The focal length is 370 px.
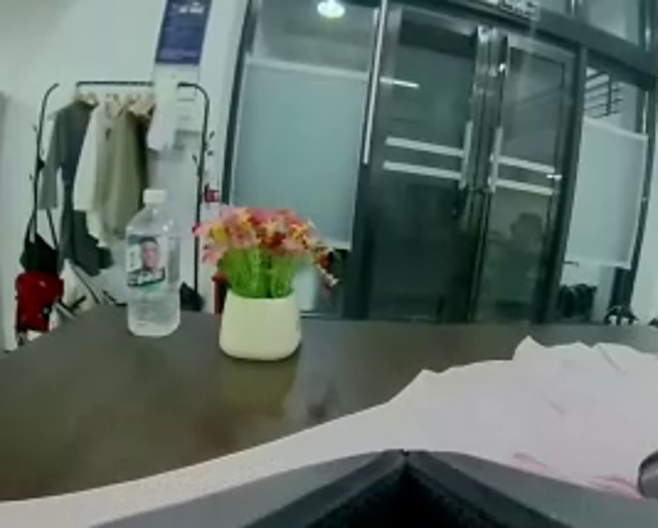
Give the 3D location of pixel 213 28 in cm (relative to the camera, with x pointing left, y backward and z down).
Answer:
(74.3, -205.7, -141.7)

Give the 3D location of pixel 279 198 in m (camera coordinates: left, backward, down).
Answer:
(0.347, -2.597, -0.453)

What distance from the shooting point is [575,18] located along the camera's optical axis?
230.2cm

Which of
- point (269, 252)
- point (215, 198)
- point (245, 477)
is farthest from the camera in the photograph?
point (215, 198)

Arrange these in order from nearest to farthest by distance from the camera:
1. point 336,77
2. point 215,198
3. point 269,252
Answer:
point 269,252 < point 215,198 < point 336,77

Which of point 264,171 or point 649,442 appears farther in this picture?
point 264,171

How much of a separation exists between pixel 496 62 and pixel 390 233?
1529 mm

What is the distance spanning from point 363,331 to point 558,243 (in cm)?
268.9

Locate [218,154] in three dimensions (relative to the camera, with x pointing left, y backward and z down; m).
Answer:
(0.713, -2.325, -0.690)

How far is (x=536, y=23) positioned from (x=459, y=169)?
4.390 feet

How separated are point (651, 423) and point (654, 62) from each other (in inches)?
150.29

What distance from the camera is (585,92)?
98.12 inches

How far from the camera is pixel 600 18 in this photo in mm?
2404

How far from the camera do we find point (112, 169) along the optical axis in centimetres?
172.4

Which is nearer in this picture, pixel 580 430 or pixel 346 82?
pixel 580 430

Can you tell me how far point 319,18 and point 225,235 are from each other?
260.7 cm

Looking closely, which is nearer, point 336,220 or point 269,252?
point 269,252

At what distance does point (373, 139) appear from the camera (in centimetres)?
247.6

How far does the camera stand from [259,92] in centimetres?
247.5

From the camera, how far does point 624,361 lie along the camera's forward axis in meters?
0.46

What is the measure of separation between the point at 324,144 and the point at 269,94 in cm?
51.3

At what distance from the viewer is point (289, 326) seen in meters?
0.48

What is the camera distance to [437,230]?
2.60 m
